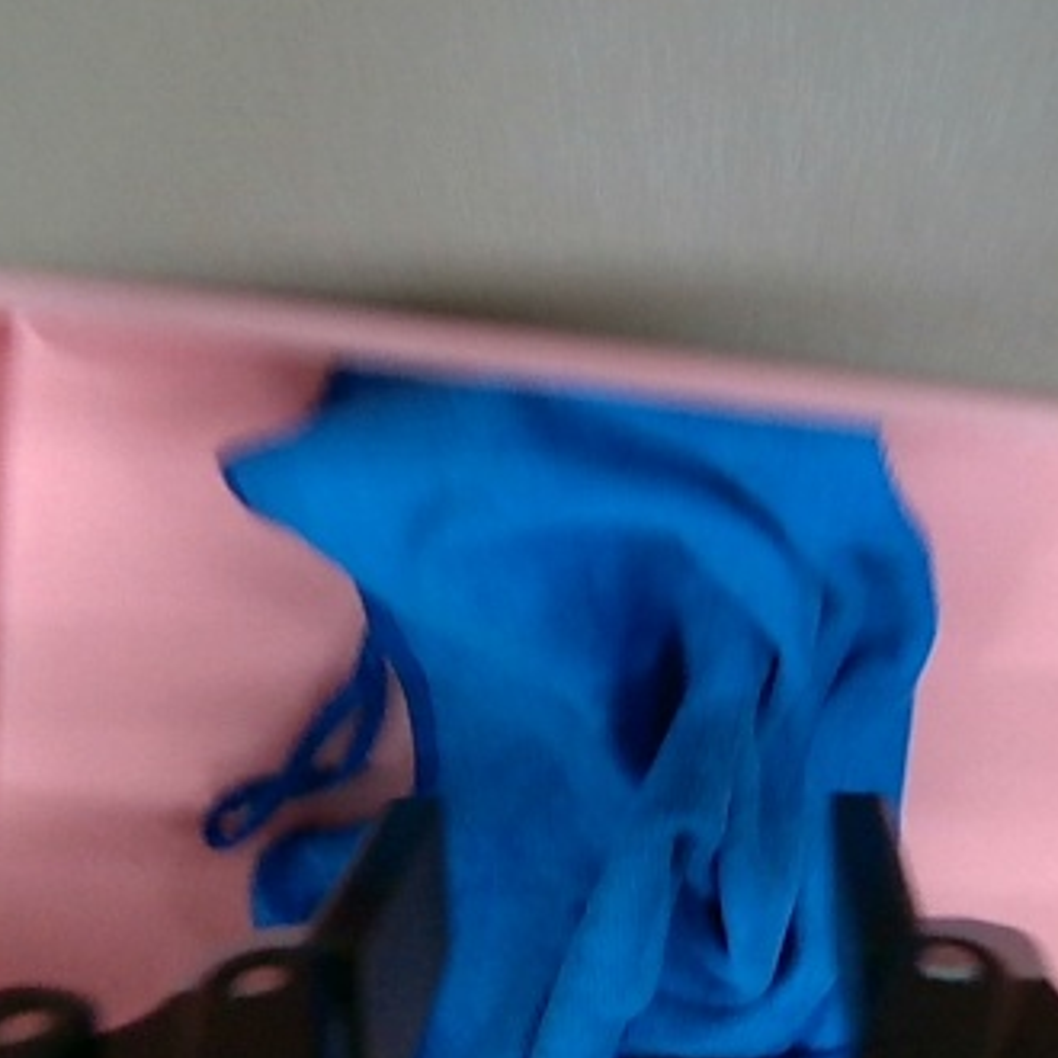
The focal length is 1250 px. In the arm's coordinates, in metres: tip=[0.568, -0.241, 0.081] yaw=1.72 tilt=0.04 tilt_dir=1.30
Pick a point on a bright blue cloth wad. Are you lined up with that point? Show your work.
Bright blue cloth wad: at (655, 617)
Spot straight below the gripper: (640, 716)
Offset right in the image ≈ 0.003 m
Offset up in the image ≈ 0.019 m
Image right, in the arm's axes = (cos(yaw), sin(yaw)) = (cos(1.72), sin(1.72)) = (-0.149, 0.989)
Image up, in the arm's axes = (-sin(yaw), cos(yaw)) = (-0.989, -0.149)
Move = offset right × image right + offset up × image up = 0.003 × (-0.149, 0.989) + 0.019 × (-0.989, -0.149) = (-0.019, 0.000) m
Goal = tip + move = (0.568, -0.241) + (-0.019, 0.000) = (0.549, -0.241) m
Length of the move = √((-0.019)² + 0.000²) = 0.019 m
Lined up (within 0.02 m)? 0.019 < 0.02, so yes
